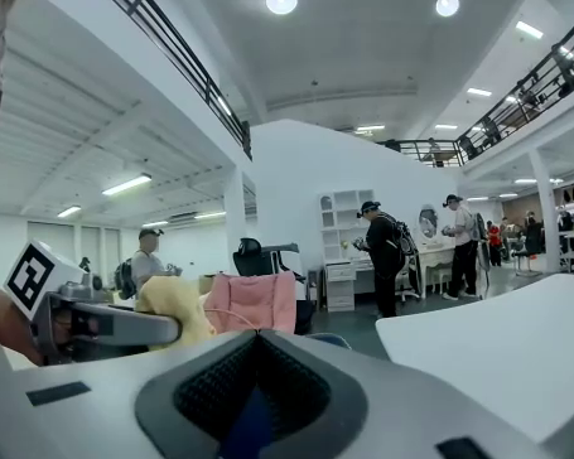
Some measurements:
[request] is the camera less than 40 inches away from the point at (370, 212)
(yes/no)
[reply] No
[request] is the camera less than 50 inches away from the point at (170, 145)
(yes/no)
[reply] No
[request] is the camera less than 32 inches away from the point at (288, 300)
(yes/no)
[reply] No
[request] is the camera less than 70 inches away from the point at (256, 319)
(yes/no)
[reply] Yes
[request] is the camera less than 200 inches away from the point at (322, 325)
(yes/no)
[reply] Yes
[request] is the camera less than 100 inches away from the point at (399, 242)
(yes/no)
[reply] Yes
